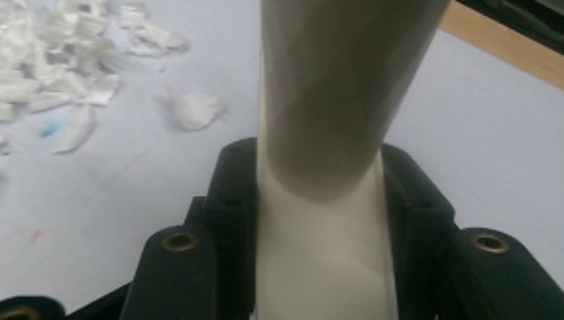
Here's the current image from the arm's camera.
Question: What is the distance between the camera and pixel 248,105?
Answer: About 26.1 cm from the camera.

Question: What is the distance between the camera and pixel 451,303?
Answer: About 7.3 cm from the camera.

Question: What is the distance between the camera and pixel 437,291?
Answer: About 7.9 cm from the camera.

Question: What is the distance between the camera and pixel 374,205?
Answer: About 9.0 cm from the camera.

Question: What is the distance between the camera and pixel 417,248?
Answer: About 7.9 cm from the camera.

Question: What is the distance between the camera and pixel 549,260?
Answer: About 24.0 cm from the camera.

